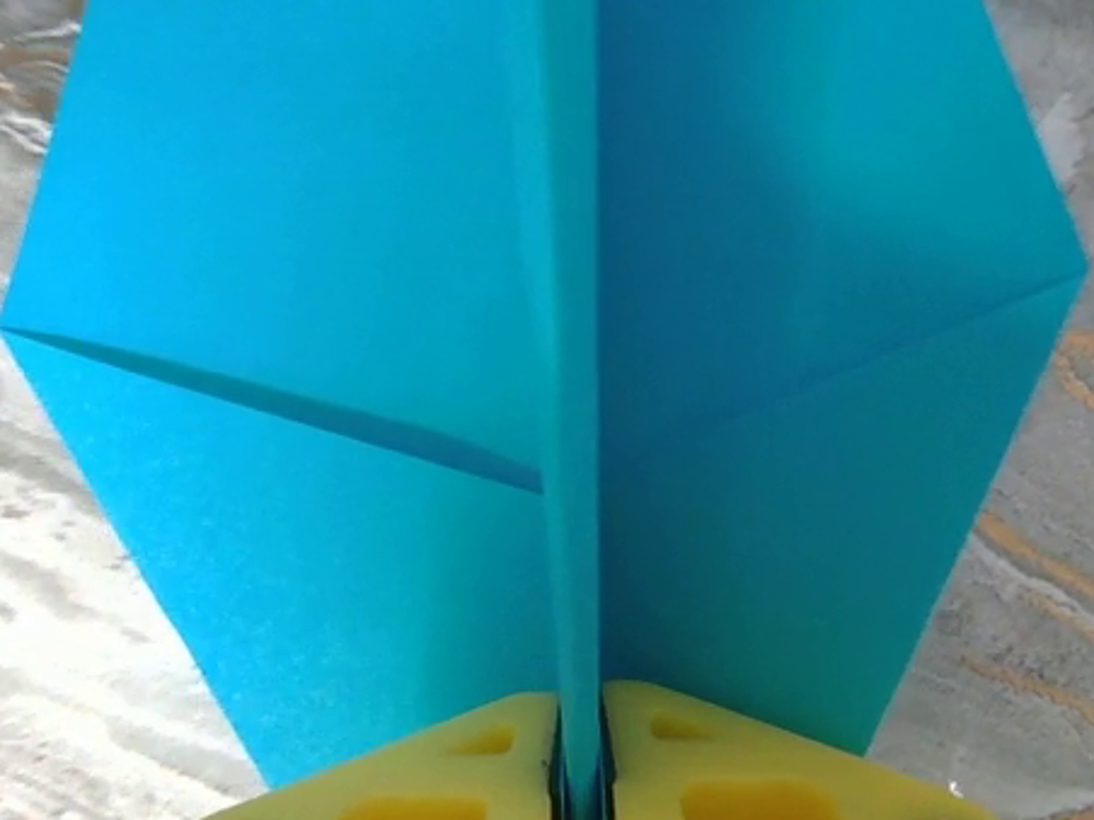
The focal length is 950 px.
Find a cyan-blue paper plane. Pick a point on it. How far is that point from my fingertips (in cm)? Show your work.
Where the fingertips would meet: at (580, 731), depth ≈ 9.3 cm
Cyan-blue paper plane: at (548, 281), depth ≈ 9.1 cm
Ahead = object depth − fingertip depth = 9.1 − 9.3 = -0.2 cm
Right of the fingertips ≈ -0.3 cm
Down from the fingertips ≈ -4.4 cm
Distance = √(ahead² + right² + down²) = √((-0.2)² + (-0.3)² + (-4.4)²) = 4.4 cm
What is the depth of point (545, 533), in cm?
9.6
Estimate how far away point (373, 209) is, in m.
0.092
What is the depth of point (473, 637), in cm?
9.7
